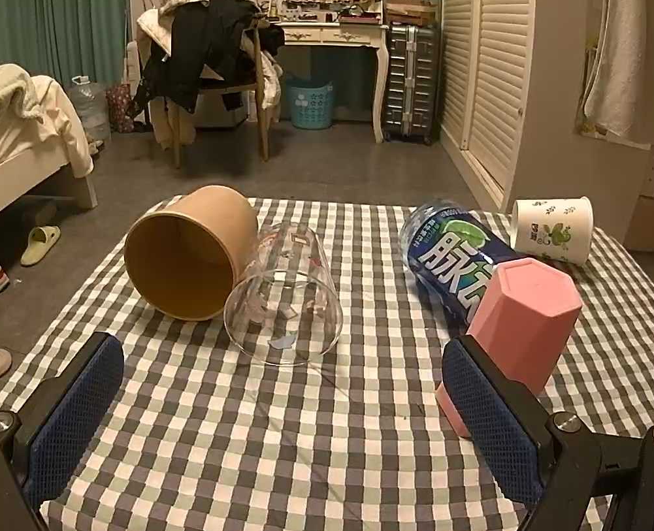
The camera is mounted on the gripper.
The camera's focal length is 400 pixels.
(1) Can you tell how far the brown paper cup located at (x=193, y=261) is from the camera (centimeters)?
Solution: 33.6 centimeters.
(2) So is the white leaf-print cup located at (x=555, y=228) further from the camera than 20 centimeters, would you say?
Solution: Yes.
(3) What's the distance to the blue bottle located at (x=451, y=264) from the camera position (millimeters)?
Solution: 288 millimeters.
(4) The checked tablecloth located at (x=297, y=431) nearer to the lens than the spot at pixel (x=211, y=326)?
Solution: Yes.
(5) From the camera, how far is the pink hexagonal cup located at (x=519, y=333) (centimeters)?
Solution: 18.2 centimeters.
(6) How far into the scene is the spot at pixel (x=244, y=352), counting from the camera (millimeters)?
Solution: 270 millimeters.
